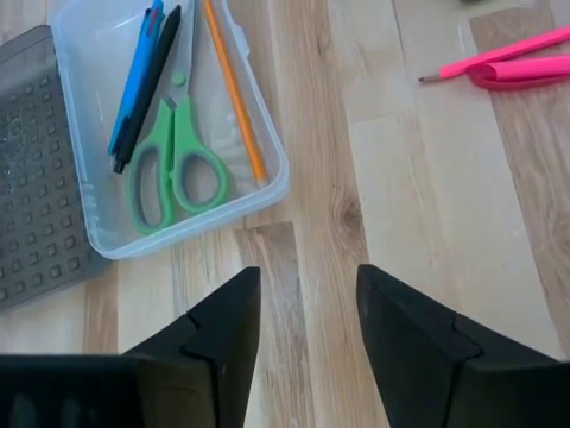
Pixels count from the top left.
Along the camera's viewing axis, the orange pencil at 238,101 is 26.9 centimetres out.
Along the camera's viewing axis, point 469,221 is 22.3 centimetres out.
Seen from the camera, point 35,235 lies at a depth of 28.9 centimetres.
The distance between the lens and the blue pen at 134,82 is 28.3 centimetres.
Relative to the camera, point 426,307 sits at a depth of 7.9 centimetres.
